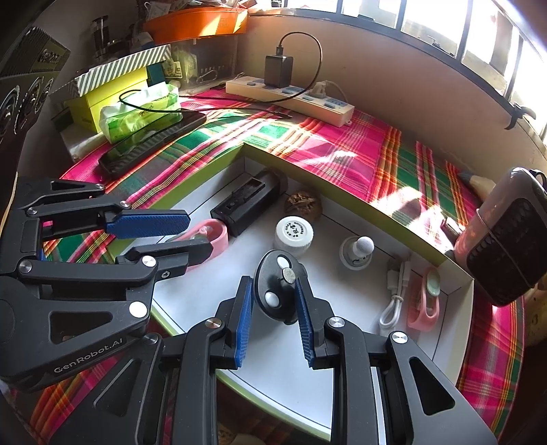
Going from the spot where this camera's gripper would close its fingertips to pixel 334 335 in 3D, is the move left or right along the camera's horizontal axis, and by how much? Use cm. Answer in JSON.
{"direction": "right", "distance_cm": 2.3}

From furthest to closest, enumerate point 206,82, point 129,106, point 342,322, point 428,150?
1. point 206,82
2. point 428,150
3. point 129,106
4. point 342,322

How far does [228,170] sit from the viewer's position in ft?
0.599

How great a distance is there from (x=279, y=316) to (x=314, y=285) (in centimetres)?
4.1

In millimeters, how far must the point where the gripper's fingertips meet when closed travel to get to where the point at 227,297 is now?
32

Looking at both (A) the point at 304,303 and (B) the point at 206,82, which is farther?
(B) the point at 206,82

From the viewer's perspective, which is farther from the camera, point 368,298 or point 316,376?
point 368,298

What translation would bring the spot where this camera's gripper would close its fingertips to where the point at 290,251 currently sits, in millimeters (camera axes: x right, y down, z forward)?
(12, -22, 13)

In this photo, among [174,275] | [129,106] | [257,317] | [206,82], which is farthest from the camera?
[206,82]

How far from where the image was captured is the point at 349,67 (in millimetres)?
338

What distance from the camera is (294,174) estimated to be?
16.9 centimetres

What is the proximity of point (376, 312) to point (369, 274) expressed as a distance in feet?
0.102

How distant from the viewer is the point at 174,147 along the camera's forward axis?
0.232m

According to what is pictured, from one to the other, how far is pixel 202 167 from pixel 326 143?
0.170 meters

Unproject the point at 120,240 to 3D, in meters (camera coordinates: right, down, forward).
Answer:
(-0.099, 0.007, 0.112)

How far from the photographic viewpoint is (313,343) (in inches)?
2.74

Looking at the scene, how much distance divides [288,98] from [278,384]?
375 mm

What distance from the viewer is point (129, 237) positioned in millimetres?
107

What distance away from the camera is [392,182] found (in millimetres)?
222

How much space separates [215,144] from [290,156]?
3.58 inches

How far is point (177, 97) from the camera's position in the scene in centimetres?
26.9

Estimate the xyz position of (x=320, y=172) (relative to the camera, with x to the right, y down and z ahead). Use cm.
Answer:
(5.2, -6.2, 21.5)

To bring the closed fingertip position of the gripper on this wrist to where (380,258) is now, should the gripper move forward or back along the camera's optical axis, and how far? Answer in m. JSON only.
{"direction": "forward", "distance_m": 0.027}

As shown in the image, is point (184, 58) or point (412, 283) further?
point (184, 58)

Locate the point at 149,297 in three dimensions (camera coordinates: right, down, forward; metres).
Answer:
(-0.050, 0.028, 0.073)

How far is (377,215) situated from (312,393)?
132mm

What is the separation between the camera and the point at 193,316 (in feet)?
0.403
